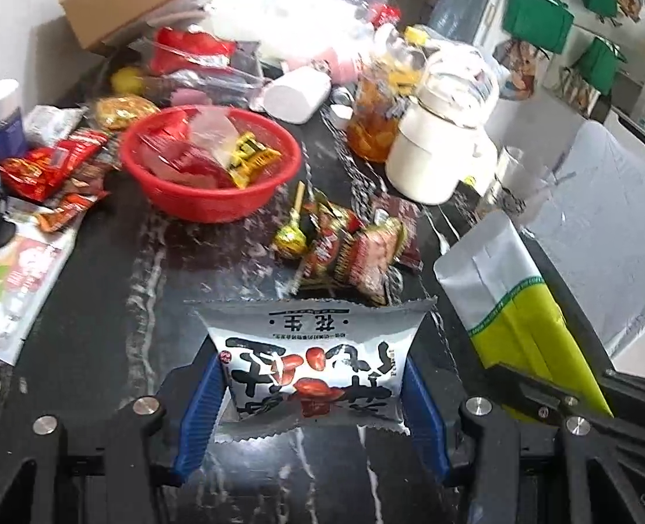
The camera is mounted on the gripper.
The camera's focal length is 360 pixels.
In this image, the depth of the surface at <207, 433> is roughly 8.4 cm.
The surface at <137, 203> sits 31.6 cm from the camera.
The depth of the surface at <154, 308> exceeds that of the surface at <454, 435> by 17.3 cm.
The distance between the lens and the surface at <367, 405> is 10.7 cm.
The range from the camera to the surface at <369, 506> is 18.5 cm.
The estimated depth of the surface at <56, 375> from the camera is 18.2 cm.
The real-world distance between the surface at <154, 308> and the surface at <454, 435> is approximately 23.3 cm.
A string stretched from the surface at <207, 433> to the surface at <137, 203> would measure 29.5 cm.
